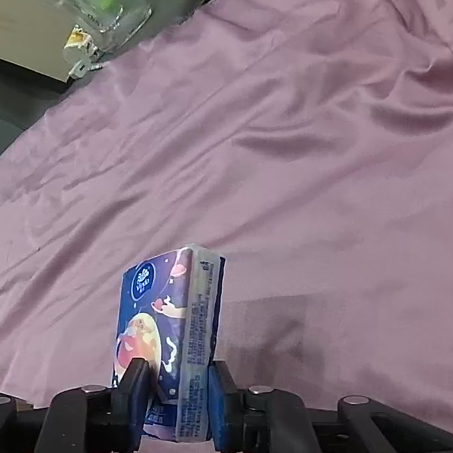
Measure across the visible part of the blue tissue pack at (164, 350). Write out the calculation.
Real span ≈ 6.3 cm
Edges: (157, 439), (173, 250)
Apparent span = √((173 − 157)² + (439 − 250)²) = 190 px
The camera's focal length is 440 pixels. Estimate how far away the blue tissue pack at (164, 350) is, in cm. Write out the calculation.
Depth = focal length × real span ÷ apparent span = 440 × 6.3 ÷ 190 = 14.6 cm
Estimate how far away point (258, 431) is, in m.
0.092
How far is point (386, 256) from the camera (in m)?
0.186
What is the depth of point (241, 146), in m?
0.274
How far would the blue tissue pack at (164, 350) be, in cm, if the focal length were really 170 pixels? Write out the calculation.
Depth = focal length × real span ÷ apparent span = 170 × 6.3 ÷ 190 = 5.6 cm
